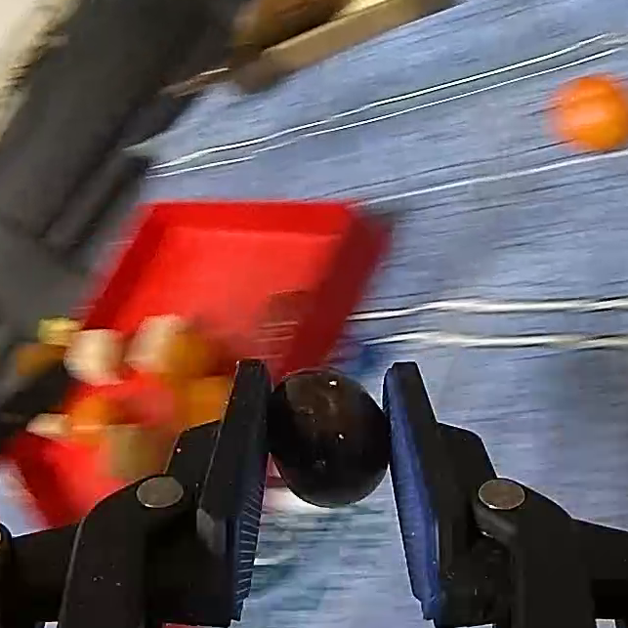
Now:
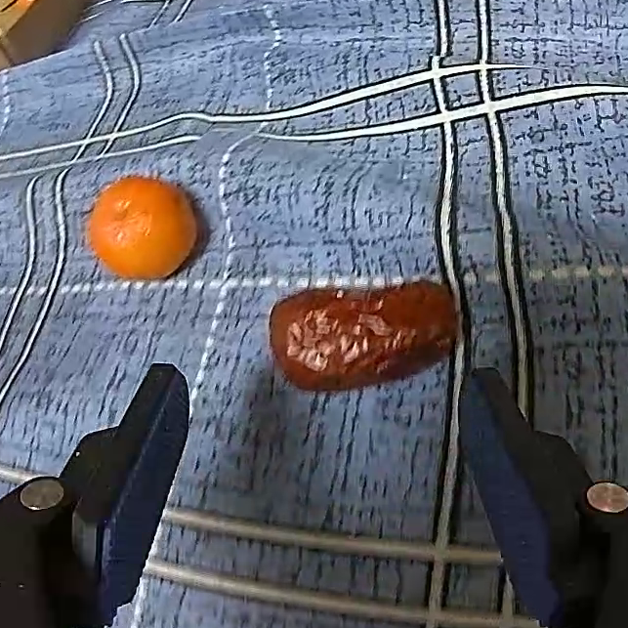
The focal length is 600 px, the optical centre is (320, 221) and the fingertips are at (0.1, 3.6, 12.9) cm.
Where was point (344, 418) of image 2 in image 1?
out of view
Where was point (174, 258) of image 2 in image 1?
[627, 133]
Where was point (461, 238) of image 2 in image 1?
out of view
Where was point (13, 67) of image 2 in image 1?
[409, 23]
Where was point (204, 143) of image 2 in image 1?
[617, 56]
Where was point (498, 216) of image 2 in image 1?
out of view
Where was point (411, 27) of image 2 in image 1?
out of view
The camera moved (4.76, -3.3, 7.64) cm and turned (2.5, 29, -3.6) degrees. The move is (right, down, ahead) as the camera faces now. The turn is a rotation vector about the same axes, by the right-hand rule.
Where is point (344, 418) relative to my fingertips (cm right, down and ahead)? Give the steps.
Match in image 1: out of view, so can't triangulate
Depth by eye ~ 14.3 cm
Right of the camera ~ 0.6 cm
Down from the camera ~ 4.9 cm
Offset = (right, down, depth) - fingertips = (0.6, 4.9, 14.3) - (0.1, 3.6, 12.9) = (0.5, 1.3, 1.4) cm
Between the fingers? maybe
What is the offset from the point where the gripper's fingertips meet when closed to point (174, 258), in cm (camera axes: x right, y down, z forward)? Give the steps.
Match in image 1: (627, 133)
Lens distortion: too large to triangulate
Depth by eye ~ 17.7 cm
Right of the camera = (x - centre x) * depth / focal length = (174 - 320) * 17.7 / 600 = -4.3 cm
Down from the camera = (y - centre y) * depth / focal length = (258 - 221) * 17.7 / 600 = 1.1 cm
Offset = (right, down, depth) - fingertips = (-4.3, 1.1, 17.7) - (0.1, 3.6, 12.9) = (-4.4, -2.5, 4.8) cm
Between the fingers? no
